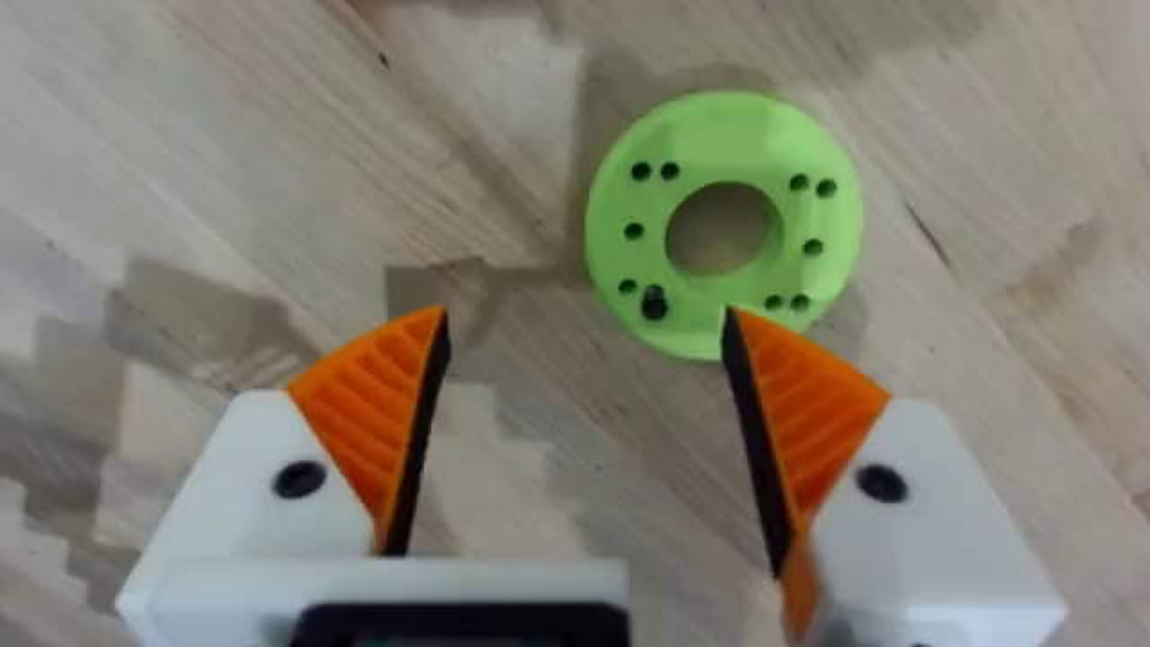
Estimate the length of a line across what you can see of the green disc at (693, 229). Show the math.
Physical span ≈ 8.8 cm
Opposite edges: (587, 264), (855, 177)
Span in pixels = sqrt((855 - 587)^2 + (264 - 177)^2) = 282 px
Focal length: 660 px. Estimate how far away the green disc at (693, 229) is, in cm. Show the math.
Depth = focal length * physical span / span in pixels = 660 * 8.8 / 282 = 20.6 cm
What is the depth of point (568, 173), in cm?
22.3
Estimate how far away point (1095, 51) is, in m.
0.21
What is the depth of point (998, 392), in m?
0.25
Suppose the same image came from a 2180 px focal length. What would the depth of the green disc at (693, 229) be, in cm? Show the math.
Depth = focal length * physical span / span in pixels = 2180 * 8.8 / 282 = 68.0 cm
